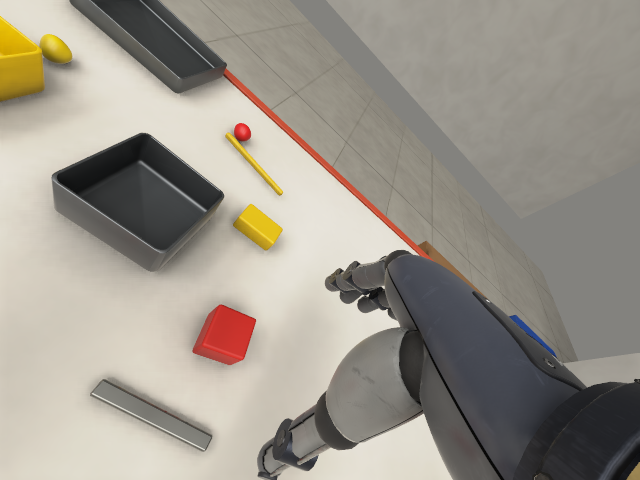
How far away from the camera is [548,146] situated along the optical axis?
16.103 feet

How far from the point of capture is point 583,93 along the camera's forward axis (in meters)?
4.315

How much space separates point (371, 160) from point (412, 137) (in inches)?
62.93

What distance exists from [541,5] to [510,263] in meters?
3.688

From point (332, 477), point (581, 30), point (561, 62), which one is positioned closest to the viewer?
point (332, 477)

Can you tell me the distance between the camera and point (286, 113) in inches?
81.04

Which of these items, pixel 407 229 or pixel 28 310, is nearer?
pixel 28 310

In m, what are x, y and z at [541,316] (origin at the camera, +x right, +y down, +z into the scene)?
(2.881, 0.995, 3.530)

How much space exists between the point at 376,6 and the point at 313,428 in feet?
19.063

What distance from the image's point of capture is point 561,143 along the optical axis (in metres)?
4.822

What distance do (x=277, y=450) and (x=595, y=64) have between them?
20.809 feet

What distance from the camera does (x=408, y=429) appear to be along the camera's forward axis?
1.166 ft

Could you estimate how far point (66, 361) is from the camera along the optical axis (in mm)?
196

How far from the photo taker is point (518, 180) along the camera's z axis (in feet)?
17.794

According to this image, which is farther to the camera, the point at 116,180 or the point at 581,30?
the point at 581,30

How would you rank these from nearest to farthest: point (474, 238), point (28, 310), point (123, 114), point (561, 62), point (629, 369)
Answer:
point (28, 310), point (123, 114), point (629, 369), point (474, 238), point (561, 62)

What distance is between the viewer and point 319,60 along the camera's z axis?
3012 mm

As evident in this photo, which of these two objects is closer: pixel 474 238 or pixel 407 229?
pixel 407 229

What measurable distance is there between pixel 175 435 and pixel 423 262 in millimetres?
227

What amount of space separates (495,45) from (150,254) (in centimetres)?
583.1

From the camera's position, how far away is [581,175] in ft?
16.560

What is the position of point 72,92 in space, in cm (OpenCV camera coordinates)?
(-26.8, -16.0, 29.4)

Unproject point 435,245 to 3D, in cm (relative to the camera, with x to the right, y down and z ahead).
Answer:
(109.4, 5.2, 257.1)
